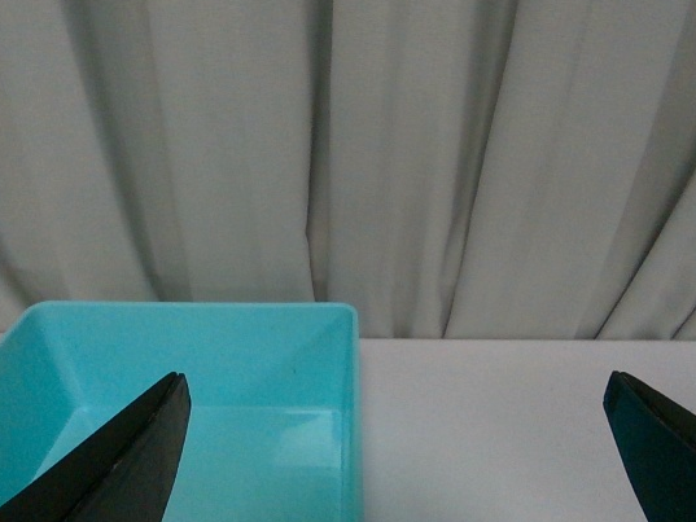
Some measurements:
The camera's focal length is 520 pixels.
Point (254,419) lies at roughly 16.5 inches from the camera.
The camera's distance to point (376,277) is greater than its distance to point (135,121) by 2.7 inches.
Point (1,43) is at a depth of 13.8 inches.
